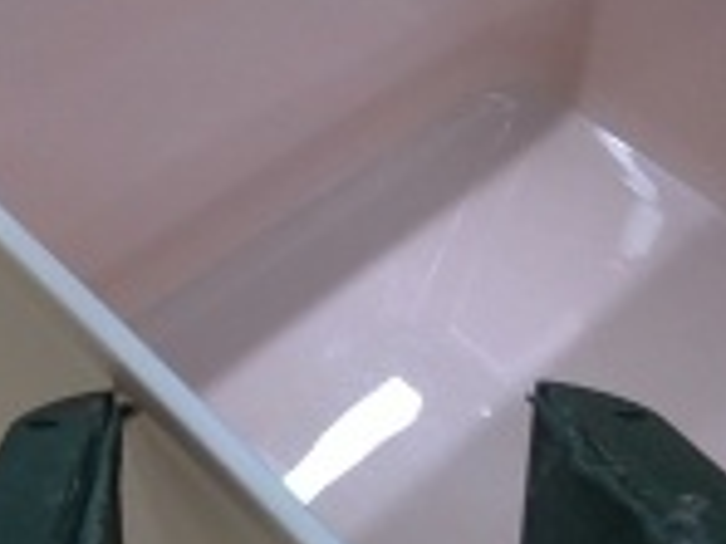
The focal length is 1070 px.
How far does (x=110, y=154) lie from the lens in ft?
0.671

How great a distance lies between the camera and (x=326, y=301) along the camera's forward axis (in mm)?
258

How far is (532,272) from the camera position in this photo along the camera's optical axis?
0.276 m

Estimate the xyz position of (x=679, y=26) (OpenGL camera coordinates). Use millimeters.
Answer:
(77, 59, -282)

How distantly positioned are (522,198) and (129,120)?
0.123m

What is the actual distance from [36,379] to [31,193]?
0.304ft

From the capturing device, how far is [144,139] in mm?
210

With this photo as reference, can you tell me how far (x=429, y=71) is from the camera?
282 millimetres

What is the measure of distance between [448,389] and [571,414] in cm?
16.0

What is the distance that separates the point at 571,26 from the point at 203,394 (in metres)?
0.144

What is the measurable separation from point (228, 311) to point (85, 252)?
0.046 meters

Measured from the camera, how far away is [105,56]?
18.9 cm

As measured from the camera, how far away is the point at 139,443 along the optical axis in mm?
92

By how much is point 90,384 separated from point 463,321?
17.5cm

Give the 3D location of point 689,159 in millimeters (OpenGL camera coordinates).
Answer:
(85, 29, -300)

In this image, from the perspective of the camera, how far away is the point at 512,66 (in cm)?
30.8

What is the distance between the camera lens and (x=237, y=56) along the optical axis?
220mm

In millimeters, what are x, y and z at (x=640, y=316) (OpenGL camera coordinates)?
(68, -12, -274)
